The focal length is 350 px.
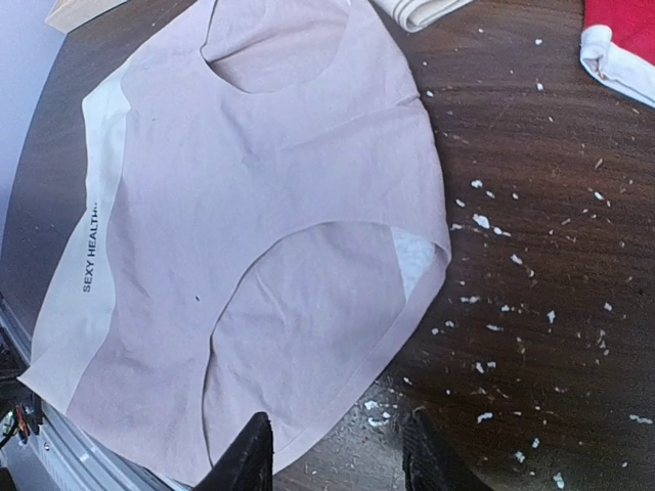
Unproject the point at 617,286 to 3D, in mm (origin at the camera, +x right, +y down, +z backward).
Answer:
(108, 17, -100)

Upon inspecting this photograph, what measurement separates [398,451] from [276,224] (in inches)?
4.52

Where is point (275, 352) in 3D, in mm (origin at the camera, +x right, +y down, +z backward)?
(-26, 50, -153)

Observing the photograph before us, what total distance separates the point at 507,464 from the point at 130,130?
1.005ft

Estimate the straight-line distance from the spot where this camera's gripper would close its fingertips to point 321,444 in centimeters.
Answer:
5.9

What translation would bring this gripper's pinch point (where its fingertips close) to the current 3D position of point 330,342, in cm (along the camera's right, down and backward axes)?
(-0.3, -1.3, -5.1)

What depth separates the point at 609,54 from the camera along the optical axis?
3.79 inches

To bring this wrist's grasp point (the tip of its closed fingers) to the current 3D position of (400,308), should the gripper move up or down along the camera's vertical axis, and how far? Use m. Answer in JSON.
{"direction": "up", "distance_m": 0.029}

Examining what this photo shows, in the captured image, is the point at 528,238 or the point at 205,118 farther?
the point at 205,118

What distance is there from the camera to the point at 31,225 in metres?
0.311

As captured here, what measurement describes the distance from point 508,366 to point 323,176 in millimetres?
111

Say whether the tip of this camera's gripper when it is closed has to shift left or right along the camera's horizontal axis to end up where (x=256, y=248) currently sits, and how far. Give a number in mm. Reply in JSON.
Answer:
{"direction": "left", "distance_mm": 38}

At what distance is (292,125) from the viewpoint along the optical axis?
0.165 m

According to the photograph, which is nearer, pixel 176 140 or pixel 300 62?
pixel 300 62

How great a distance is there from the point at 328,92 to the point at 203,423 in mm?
187

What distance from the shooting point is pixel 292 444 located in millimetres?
143

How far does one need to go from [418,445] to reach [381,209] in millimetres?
93

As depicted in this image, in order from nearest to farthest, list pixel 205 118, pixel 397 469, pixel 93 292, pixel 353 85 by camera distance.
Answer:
pixel 397 469 → pixel 353 85 → pixel 205 118 → pixel 93 292

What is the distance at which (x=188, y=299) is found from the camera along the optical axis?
0.585 feet

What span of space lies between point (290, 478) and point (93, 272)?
8.00 inches

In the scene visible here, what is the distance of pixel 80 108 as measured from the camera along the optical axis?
288mm

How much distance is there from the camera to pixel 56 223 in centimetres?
27.1

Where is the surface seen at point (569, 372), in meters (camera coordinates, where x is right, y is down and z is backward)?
(0.089, 0.049, -0.103)

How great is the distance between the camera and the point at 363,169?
5.80 inches

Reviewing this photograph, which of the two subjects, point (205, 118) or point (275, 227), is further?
point (205, 118)

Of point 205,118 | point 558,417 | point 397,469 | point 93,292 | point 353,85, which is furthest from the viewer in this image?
point 93,292

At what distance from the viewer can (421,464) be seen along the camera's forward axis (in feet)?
0.237
